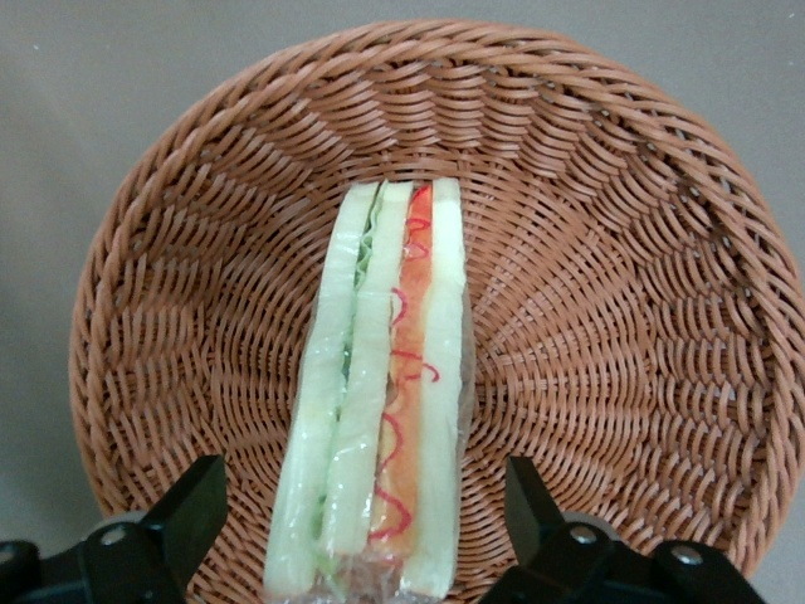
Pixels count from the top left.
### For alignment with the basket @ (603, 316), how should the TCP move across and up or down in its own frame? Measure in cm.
right 10.2 centimeters, up 3.9 centimeters

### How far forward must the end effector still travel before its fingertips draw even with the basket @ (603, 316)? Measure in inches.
2.5 inches

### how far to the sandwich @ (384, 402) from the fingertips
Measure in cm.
3.2 centimeters

